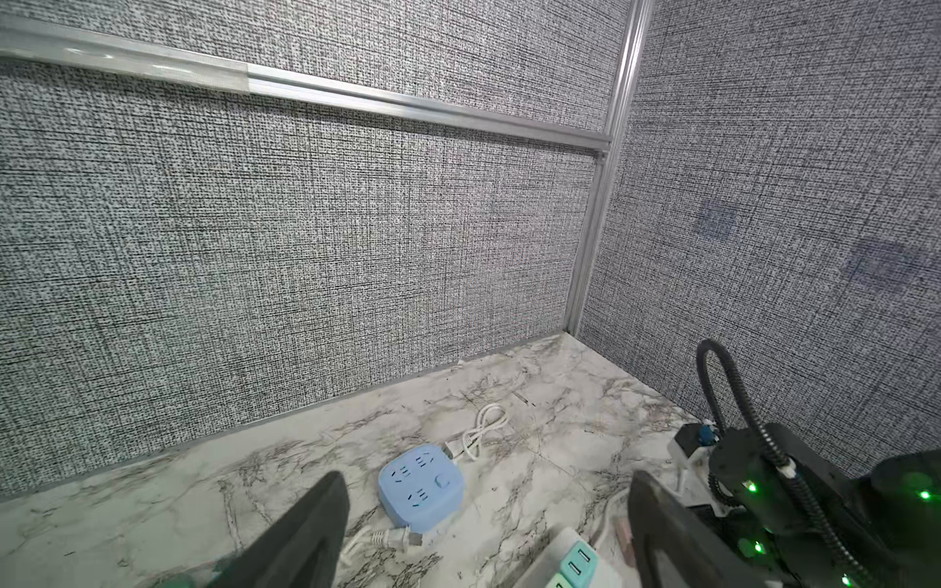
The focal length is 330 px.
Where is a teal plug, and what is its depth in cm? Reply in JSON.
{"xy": [580, 562], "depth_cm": 32.7}
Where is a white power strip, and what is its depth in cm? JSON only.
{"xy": [544, 568], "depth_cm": 36.2}
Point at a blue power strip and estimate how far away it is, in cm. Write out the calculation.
Location: (419, 480)
Endpoints: (397, 457), (443, 518)
Size in pixels = sqrt((443 - 397)**2 + (518 - 457)**2) = 76 px
Actual size ~ 9.5 cm
Distance = focal length * actual size / size in pixels = 330 * 9.5 / 76 = 41.2 cm
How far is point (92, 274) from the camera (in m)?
0.388
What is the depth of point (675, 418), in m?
0.641
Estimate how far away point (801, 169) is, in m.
0.536
